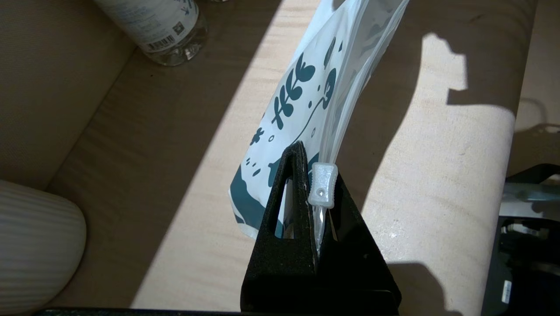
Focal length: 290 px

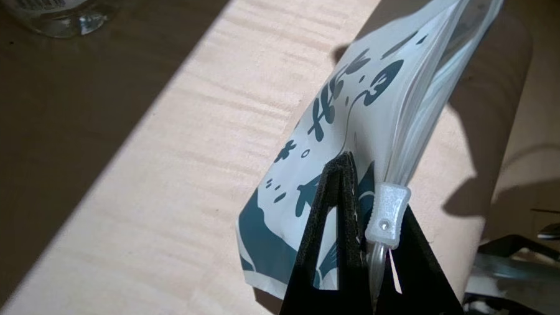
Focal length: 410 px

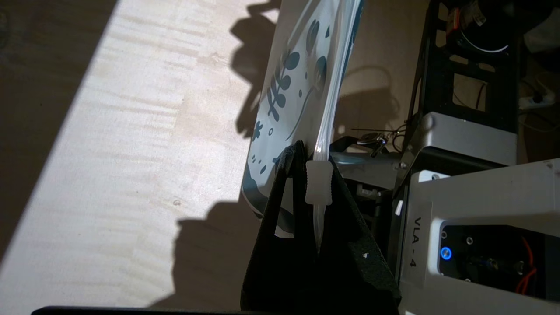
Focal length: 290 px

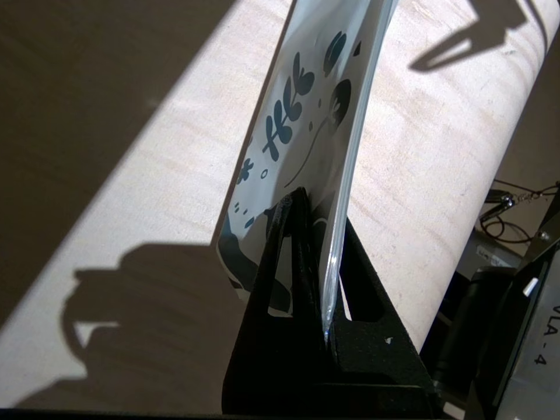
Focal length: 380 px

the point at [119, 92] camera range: 19.5 centimetres
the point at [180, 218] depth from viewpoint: 19.3 centimetres
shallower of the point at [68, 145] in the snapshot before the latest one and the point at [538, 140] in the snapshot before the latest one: the point at [68, 145] in the snapshot before the latest one
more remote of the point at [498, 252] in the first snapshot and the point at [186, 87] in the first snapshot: the point at [498, 252] in the first snapshot
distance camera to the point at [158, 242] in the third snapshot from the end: 21.1 centimetres
